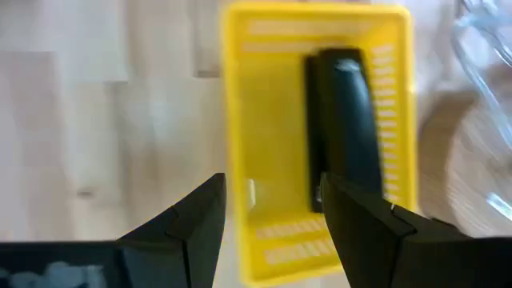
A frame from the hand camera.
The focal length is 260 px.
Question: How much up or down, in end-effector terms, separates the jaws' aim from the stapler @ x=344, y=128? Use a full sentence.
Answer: In the wrist view, the vertical jog that puts the tool tip in line with the stapler @ x=344, y=128 is 0.8 cm up.

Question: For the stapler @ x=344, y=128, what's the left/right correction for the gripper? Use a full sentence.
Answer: To line the gripper up with the stapler @ x=344, y=128, it needs to move 4.6 cm to the right.

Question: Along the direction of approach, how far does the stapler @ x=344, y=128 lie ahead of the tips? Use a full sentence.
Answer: The axial distance from the jaws to the stapler @ x=344, y=128 is 6.0 cm.

